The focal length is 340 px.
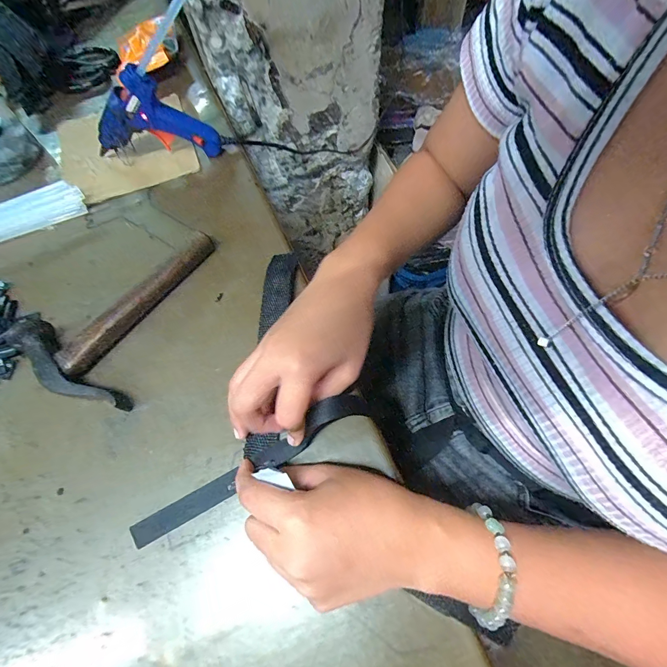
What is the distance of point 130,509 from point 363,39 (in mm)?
539

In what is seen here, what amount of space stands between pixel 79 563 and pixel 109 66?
0.644 metres

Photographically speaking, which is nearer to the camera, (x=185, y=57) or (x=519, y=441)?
(x=519, y=441)

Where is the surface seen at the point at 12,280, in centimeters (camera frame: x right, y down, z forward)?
(-33.3, -5.5, 35.3)

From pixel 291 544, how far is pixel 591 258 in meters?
0.208

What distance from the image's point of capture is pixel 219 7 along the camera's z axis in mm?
341

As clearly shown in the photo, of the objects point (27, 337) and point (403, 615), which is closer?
point (403, 615)

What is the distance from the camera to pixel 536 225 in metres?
0.180

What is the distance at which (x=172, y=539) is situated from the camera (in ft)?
0.795

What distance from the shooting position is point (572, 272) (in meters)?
0.167

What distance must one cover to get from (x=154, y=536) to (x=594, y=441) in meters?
0.284

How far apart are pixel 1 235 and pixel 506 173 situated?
49.3cm

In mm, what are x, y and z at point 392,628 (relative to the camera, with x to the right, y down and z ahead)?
(37, 183, 211)

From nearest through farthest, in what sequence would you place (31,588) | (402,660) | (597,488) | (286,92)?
(597,488) < (402,660) < (31,588) < (286,92)

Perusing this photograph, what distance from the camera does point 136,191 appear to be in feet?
1.296

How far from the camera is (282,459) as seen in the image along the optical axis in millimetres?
253

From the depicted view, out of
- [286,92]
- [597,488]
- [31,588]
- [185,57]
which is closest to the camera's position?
[597,488]

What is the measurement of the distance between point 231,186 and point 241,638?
40.5 cm

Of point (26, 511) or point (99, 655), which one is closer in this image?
point (99, 655)

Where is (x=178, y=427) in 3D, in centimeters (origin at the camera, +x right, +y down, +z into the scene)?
(-12.7, 7.7, 27.9)

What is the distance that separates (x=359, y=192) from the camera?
613 millimetres

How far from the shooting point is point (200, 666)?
0.688 feet

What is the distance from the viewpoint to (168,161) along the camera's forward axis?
1.370ft
